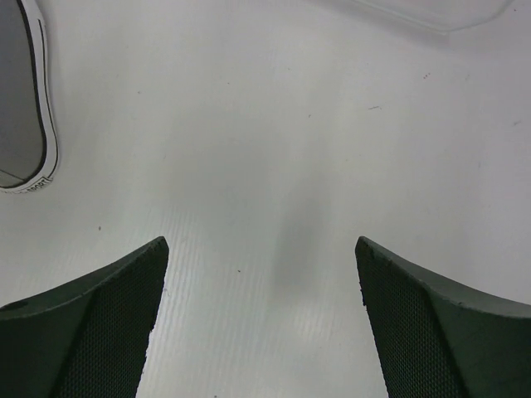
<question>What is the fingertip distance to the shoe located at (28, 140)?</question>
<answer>0.27 m from the fingertips.</answer>
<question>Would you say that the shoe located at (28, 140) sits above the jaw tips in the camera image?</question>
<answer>Yes.</answer>
